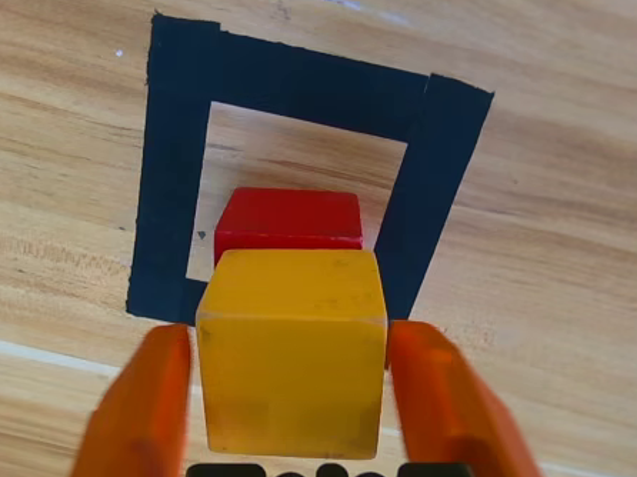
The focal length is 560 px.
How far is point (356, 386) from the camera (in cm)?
12.4
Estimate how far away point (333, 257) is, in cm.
14.0
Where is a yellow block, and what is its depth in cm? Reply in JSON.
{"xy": [292, 326], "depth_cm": 11.8}
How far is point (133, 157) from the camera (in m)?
0.18
